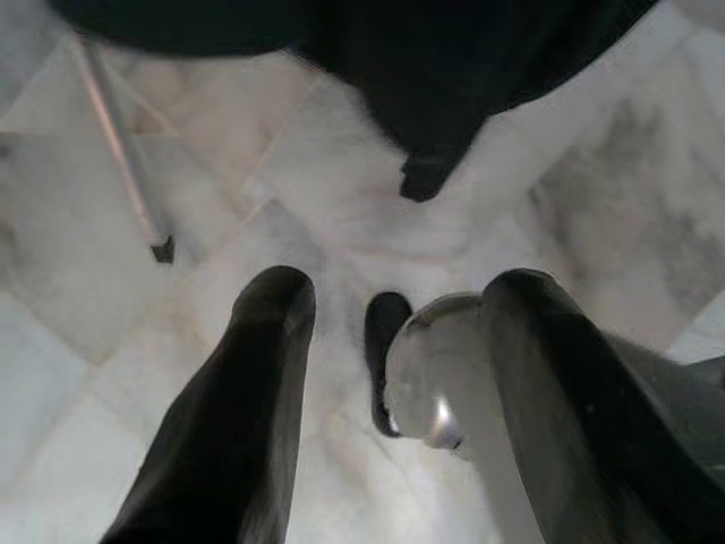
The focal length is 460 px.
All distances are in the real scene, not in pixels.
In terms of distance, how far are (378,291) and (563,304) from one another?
1.781 feet

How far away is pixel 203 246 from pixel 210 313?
0.294 feet

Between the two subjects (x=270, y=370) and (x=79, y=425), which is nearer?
(x=270, y=370)

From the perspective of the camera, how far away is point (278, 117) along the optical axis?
2.030ft

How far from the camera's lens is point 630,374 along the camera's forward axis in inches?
2.60

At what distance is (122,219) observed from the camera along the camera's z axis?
0.602 meters

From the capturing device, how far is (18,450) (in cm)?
58.9

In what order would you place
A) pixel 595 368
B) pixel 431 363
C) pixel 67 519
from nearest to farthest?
pixel 595 368 < pixel 431 363 < pixel 67 519

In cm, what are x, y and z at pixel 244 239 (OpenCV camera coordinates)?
(-16.0, -4.6, 61.3)

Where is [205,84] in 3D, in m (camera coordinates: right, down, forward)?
(-0.213, -0.255, 0.612)

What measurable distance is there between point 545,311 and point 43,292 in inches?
27.10

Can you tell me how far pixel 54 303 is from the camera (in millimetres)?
598

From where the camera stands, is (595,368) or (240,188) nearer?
(595,368)

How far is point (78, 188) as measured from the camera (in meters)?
0.598

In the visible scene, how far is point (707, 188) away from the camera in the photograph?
0.661 m

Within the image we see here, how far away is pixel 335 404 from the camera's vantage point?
0.618 m

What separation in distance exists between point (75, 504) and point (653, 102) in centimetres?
97.0

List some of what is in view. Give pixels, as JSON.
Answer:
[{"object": "rack leg", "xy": [120, 159]}]
